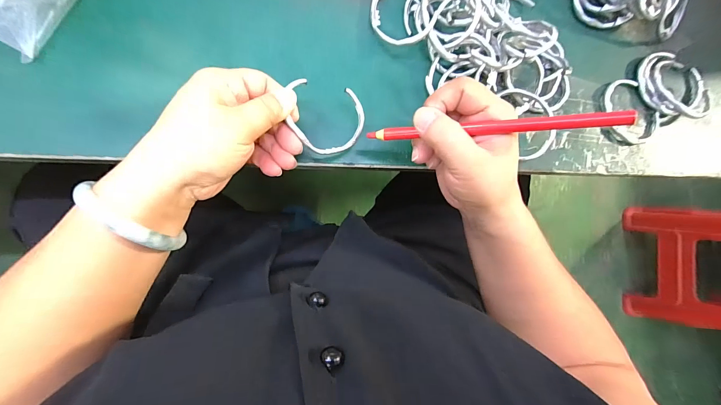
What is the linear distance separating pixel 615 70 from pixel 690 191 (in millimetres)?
1193

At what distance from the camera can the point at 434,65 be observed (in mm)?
278

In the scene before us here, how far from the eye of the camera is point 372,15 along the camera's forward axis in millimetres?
281

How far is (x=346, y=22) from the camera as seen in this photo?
277 millimetres

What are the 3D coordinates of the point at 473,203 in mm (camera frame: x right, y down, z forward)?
(83, 0, 228)

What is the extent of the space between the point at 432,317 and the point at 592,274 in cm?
119.1

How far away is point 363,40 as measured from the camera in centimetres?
27.8

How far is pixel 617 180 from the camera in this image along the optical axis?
1.05m

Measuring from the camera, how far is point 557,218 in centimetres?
109.2

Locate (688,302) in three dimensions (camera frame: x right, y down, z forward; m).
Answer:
(1.024, 0.311, 0.969)

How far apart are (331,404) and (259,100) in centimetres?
18.5

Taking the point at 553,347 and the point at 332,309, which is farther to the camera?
the point at 553,347

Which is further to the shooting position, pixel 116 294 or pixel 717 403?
pixel 717 403

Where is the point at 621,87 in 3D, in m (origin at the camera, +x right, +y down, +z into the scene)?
(0.262, -0.116, 0.312)

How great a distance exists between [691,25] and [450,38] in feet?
0.87

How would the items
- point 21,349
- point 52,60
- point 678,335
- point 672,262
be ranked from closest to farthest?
point 21,349, point 52,60, point 672,262, point 678,335

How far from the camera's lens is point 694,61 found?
31.8 cm

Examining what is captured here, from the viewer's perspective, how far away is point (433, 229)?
43.8cm

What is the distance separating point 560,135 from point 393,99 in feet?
0.55

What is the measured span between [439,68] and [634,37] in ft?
0.71

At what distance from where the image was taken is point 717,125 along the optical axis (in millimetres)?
433

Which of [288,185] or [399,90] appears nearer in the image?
[399,90]

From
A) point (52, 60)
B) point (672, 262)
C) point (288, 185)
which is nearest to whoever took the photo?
point (52, 60)
